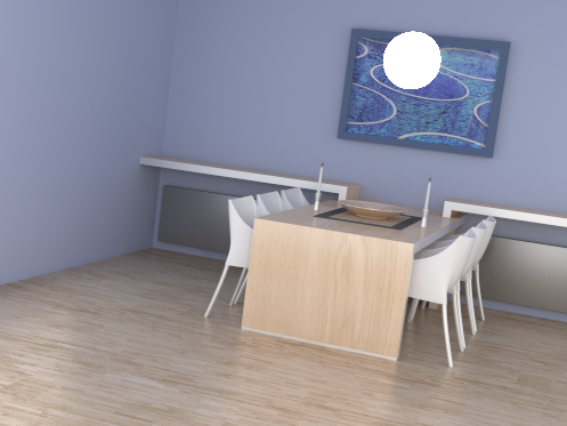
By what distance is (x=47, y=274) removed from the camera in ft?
24.1

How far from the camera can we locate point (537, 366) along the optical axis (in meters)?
6.52

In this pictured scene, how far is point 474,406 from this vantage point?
213 inches

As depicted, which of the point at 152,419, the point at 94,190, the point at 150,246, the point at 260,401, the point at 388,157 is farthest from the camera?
the point at 150,246

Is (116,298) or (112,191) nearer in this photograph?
(116,298)

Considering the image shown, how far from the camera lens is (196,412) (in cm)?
466

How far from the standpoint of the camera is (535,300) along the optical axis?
8.11m

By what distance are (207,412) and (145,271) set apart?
11.1ft

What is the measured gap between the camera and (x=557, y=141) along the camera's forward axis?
8.06 metres

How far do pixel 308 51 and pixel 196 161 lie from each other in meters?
1.34

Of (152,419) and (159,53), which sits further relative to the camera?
(159,53)

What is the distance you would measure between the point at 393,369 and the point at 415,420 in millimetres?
938

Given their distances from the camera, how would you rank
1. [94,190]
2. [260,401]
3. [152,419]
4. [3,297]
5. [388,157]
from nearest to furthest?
1. [152,419]
2. [260,401]
3. [3,297]
4. [94,190]
5. [388,157]

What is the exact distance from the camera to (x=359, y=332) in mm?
6213

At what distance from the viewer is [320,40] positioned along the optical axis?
8.56 m

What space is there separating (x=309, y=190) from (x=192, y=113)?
4.15 ft

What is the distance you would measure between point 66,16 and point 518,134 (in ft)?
11.8

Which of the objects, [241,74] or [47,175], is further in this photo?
[241,74]

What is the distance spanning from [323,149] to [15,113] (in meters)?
2.90

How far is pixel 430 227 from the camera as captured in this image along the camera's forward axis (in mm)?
7034

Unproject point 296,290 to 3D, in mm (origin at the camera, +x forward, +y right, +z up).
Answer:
(6317, 76, -483)

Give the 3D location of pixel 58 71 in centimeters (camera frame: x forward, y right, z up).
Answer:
(711, -160, 101)

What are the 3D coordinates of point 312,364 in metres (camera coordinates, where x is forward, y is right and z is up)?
(5.80, 0.16, -0.87)
